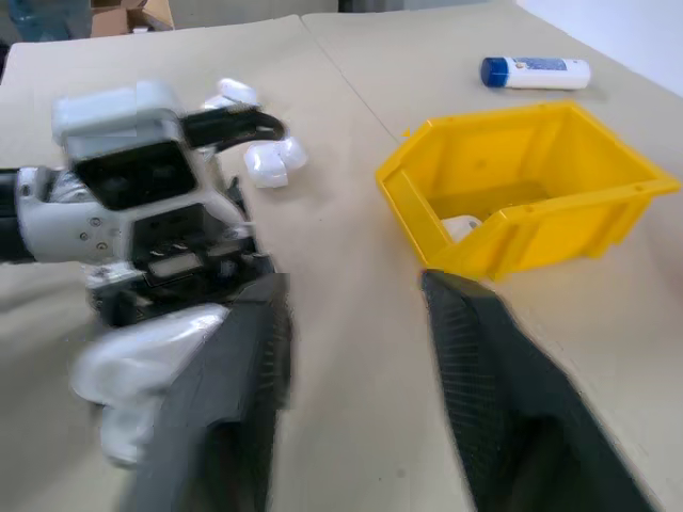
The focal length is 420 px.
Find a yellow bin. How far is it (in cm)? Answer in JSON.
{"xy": [582, 208], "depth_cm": 26.3}
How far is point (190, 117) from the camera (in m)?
0.17
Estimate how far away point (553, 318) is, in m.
0.29
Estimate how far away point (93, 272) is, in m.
0.18
